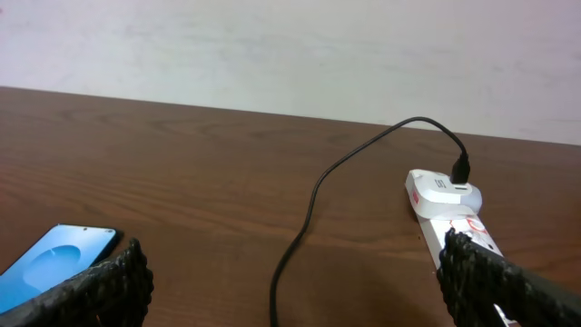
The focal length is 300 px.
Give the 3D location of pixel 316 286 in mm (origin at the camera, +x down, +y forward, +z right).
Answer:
(119, 280, 27)

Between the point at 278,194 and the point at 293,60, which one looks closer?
the point at 278,194

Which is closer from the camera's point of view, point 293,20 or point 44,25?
point 293,20

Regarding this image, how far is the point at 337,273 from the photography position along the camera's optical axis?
294 mm

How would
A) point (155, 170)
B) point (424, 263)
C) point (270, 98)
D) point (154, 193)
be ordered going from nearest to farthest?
point (424, 263) < point (154, 193) < point (155, 170) < point (270, 98)

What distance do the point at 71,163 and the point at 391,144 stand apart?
1.719ft

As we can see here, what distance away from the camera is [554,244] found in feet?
1.129

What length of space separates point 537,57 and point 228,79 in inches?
22.47

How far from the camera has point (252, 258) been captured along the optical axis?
1.000 ft

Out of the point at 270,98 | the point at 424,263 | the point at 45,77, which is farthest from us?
the point at 45,77

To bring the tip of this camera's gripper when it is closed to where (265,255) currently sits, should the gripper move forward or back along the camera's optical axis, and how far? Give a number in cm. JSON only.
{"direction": "forward", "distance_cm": 21.4}

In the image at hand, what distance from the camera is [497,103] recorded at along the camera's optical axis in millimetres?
563

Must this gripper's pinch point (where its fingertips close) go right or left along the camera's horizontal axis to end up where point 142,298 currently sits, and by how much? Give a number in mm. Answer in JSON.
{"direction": "left", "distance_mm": 44}

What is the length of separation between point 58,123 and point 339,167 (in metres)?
0.518

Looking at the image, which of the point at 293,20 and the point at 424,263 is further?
the point at 293,20

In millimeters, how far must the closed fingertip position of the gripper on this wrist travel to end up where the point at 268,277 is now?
208

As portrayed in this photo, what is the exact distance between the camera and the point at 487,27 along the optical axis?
0.501 meters

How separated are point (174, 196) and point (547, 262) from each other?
1.450 feet

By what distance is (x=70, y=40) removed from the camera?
607 mm

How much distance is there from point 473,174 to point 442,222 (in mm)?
192

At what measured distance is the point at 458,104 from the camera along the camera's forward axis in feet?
1.883

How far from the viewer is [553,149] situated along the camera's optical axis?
562 millimetres

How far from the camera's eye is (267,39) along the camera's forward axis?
557mm

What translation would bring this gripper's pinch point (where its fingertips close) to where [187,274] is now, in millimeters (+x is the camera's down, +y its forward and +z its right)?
(74, 189, -97)

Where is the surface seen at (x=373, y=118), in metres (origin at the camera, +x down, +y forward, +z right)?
(-0.090, 0.610, 0.178)

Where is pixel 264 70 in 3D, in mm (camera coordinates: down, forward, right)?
(-183, 587, -46)

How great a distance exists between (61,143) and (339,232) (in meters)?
0.467
